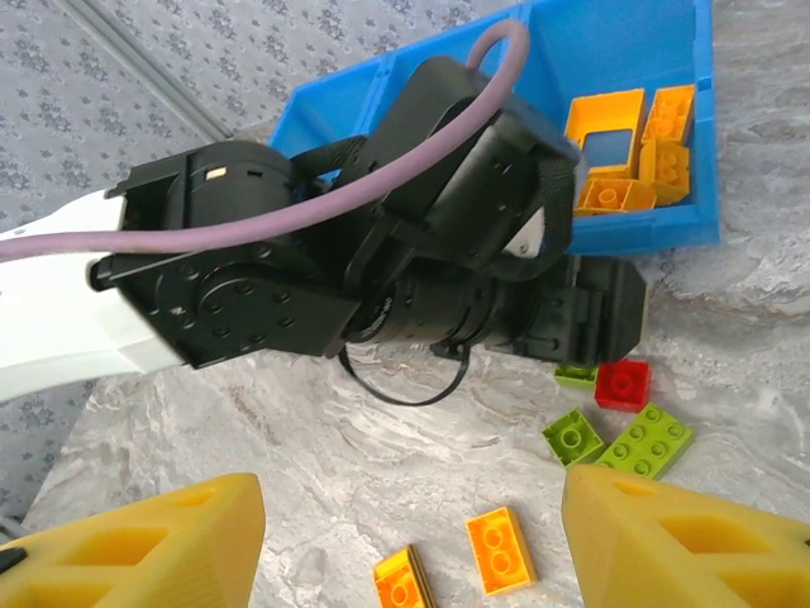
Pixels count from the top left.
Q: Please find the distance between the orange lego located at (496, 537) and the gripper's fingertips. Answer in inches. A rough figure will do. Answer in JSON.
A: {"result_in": 11}
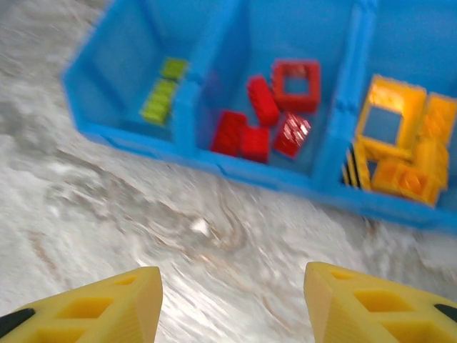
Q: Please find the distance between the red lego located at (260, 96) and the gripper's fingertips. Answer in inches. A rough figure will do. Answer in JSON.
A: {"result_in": 12}
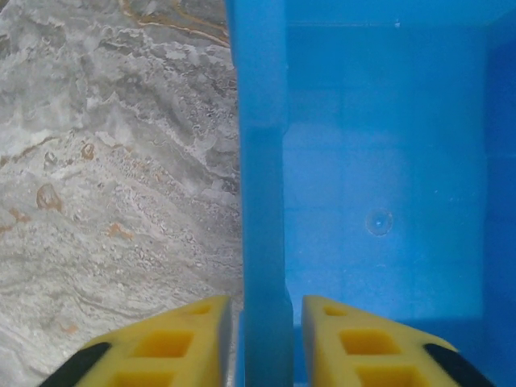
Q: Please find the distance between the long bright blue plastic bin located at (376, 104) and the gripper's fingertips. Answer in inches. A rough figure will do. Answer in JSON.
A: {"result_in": 5}
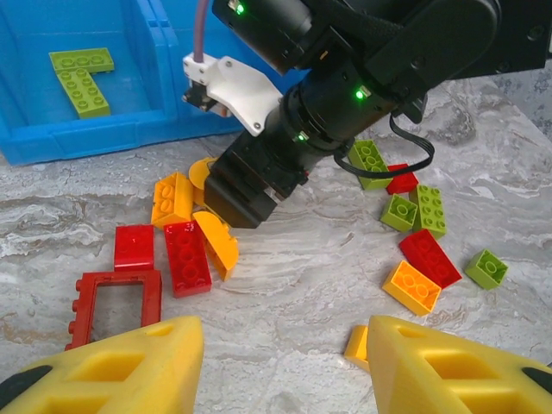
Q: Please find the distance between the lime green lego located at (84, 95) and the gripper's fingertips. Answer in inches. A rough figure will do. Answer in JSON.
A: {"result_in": 15}
